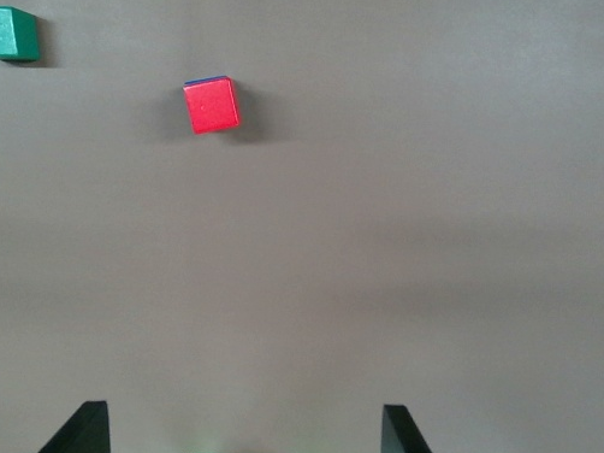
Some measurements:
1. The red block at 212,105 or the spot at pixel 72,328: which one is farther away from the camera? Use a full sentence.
Measured from the camera, the farther of the red block at 212,105 and the spot at pixel 72,328 is the spot at pixel 72,328.
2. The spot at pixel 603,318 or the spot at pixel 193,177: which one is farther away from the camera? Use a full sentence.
Measured from the camera, the farther of the spot at pixel 603,318 and the spot at pixel 193,177 is the spot at pixel 603,318.
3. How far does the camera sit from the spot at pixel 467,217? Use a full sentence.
Relative to the camera, the spot at pixel 467,217 sits at a depth of 63.3 cm.
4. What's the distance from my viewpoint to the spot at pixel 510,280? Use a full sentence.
Seen from the camera, the spot at pixel 510,280 lies at a depth of 66.0 cm.
